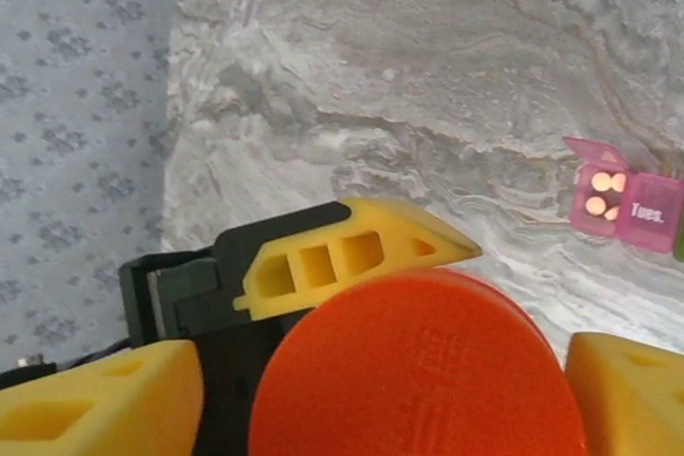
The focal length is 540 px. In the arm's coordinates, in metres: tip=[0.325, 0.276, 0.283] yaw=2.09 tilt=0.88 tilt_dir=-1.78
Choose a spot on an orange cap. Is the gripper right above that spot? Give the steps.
Orange cap: pixel (416, 383)
Spot straight below the gripper: (382, 364)
Error right in the picture ~ 0.015 m
Error up in the picture ~ 0.002 m
Picture right, in the arm's axes = (cos(yaw), sin(yaw)) = (cos(2.09), sin(2.09)) = (-0.496, 0.868)
Picture up, in the arm's axes = (-sin(yaw), cos(yaw)) = (-0.868, -0.496)
Move = error right * picture right + error up * picture up = 0.015 * (-0.496, 0.868) + 0.002 * (-0.868, -0.496) = (-0.009, 0.012) m
Goal = tip + move = (0.325, 0.276) + (-0.009, 0.012) = (0.316, 0.288) m
Distance to move = sqrt((-0.009)**2 + 0.012**2) = 0.015 m
Lined up (within 0.02 m)? 0.015 < 0.02, so yes
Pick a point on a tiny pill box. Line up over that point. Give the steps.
Tiny pill box: pixel (651, 201)
Spot straight below the gripper: (382, 364)
Error right in the picture ~ -0.020 m (measured in the arm's xy plane; from this camera angle, the point appears right of the landing spot)
Error up in the picture ~ 0.031 m
Picture right, in the arm's axes = (cos(yaw), sin(yaw)) = (cos(2.09), sin(2.09)) = (-0.496, 0.868)
Picture up, in the arm's axes = (-sin(yaw), cos(yaw)) = (-0.868, -0.496)
Move = error right * picture right + error up * picture up = -0.020 * (-0.496, 0.868) + 0.031 * (-0.868, -0.496) = (-0.017, -0.033) m
Goal = tip + move = (0.325, 0.276) + (-0.017, -0.033) = (0.308, 0.243) m
Distance to move = sqrt((-0.017)**2 + (-0.033)**2) = 0.037 m
Already lined up (within 0.02 m)? 0.037 >= 0.02, so no
